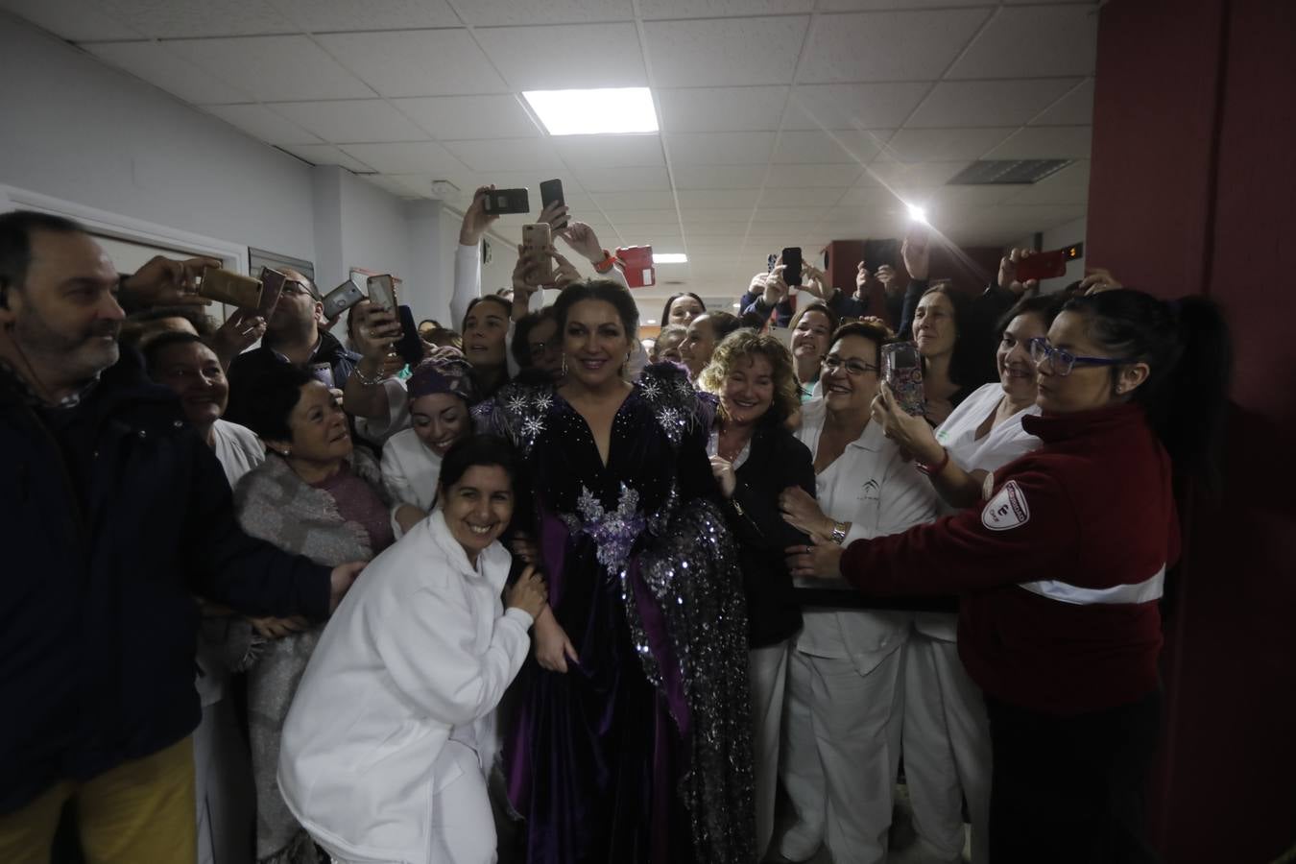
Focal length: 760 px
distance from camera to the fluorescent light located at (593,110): 10.8 feet
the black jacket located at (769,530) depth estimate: 5.2 feet
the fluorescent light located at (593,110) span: 1.8 feet
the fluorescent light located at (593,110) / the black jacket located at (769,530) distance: 7.8 feet
